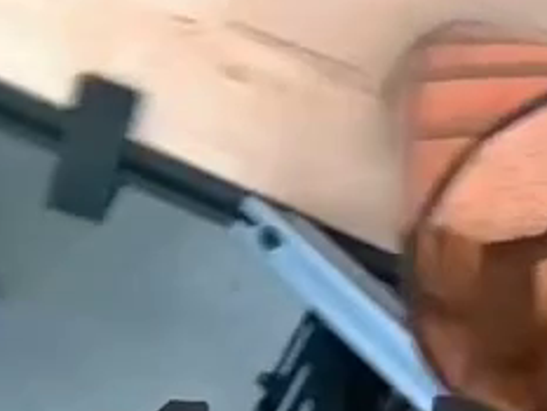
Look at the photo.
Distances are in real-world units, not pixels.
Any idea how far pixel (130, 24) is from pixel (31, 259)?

987mm

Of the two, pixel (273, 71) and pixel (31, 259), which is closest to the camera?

Pixel (273, 71)

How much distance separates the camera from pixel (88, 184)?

313mm

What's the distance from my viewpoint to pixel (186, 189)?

323mm

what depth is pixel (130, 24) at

299mm

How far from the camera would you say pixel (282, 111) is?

311mm

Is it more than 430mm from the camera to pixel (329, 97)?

No

